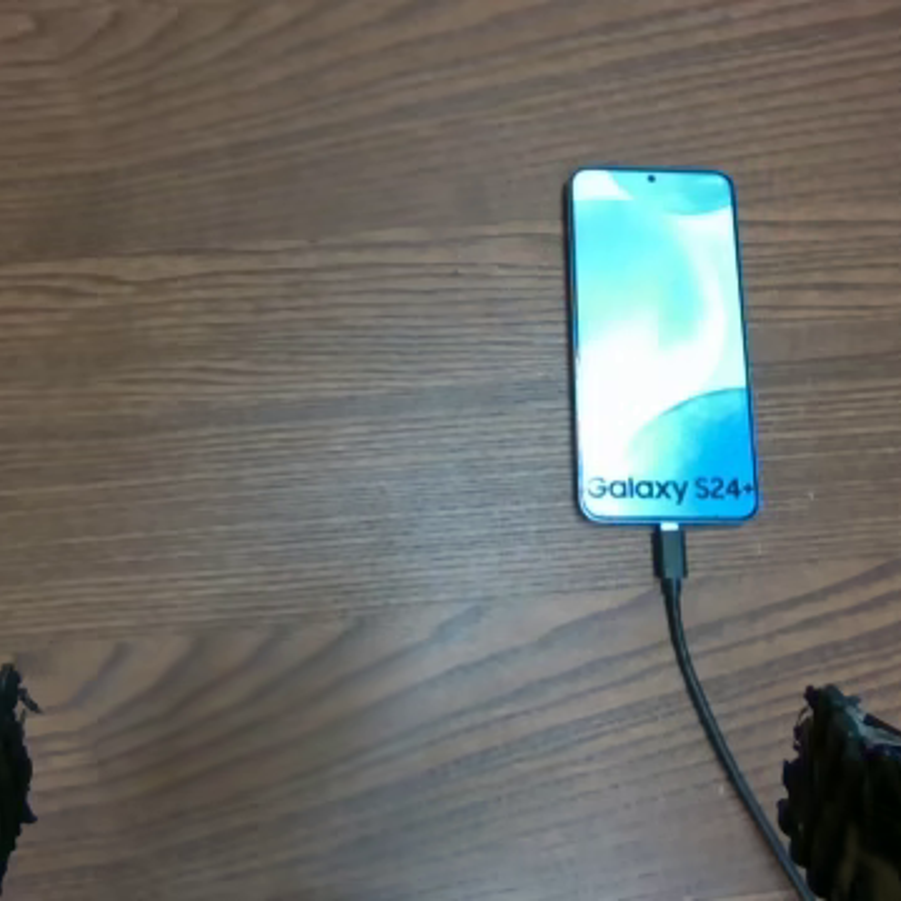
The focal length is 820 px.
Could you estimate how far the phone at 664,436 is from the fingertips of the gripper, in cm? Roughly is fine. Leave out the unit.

27

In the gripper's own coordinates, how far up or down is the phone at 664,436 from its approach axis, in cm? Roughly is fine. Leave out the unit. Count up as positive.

-7

